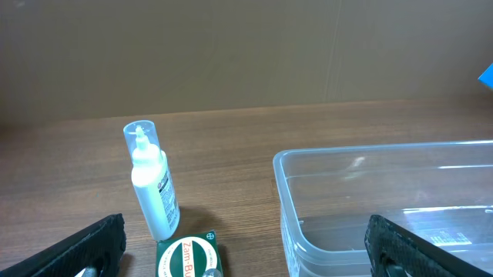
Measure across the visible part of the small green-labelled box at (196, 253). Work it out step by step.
Actual size: about 6.0 cm
Opposite edges: (156, 257), (218, 252)
Size in pixels = sqrt((218 - 156)^2 + (257 - 252)^2) = 62 px
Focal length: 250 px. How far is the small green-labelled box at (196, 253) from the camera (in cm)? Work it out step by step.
Distance = focal length * actual size / size in pixels = 250 * 6.0 / 62 = 24.2 cm
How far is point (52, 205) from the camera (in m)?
0.35
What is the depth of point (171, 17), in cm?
50.1
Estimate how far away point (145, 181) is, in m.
0.24
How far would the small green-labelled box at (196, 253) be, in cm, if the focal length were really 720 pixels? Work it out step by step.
Distance = focal length * actual size / size in pixels = 720 * 6.0 / 62 = 69.7 cm
